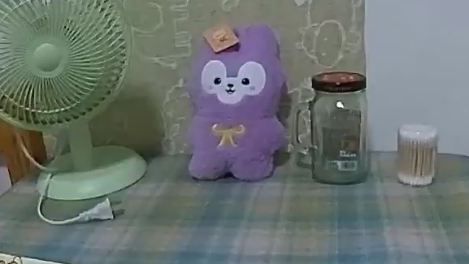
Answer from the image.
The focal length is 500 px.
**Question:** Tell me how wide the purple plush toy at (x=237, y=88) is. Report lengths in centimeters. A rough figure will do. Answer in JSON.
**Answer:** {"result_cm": 12}

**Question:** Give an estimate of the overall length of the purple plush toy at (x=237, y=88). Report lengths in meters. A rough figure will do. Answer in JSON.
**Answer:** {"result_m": 0.22}

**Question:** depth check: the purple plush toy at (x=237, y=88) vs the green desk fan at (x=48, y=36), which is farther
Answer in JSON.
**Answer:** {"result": "purple plush toy"}

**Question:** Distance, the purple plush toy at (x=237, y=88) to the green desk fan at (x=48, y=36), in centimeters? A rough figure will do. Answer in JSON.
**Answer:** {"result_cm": 26}

